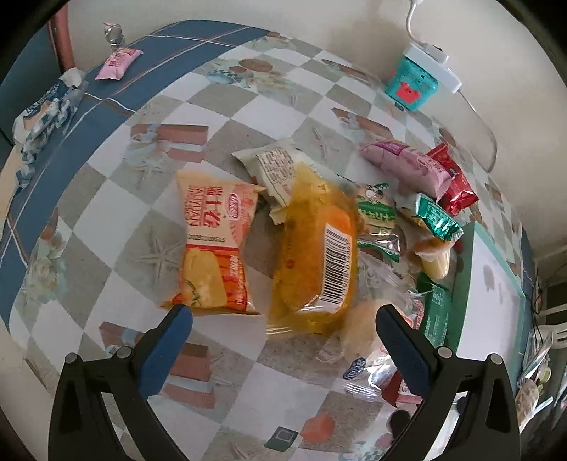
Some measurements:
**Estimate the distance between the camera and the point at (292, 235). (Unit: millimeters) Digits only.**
123

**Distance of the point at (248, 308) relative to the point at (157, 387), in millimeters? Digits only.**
70

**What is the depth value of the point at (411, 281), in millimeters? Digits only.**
177

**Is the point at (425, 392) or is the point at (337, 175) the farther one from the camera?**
point at (337, 175)

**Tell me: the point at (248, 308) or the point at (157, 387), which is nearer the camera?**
point at (157, 387)

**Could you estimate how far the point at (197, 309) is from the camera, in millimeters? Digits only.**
114

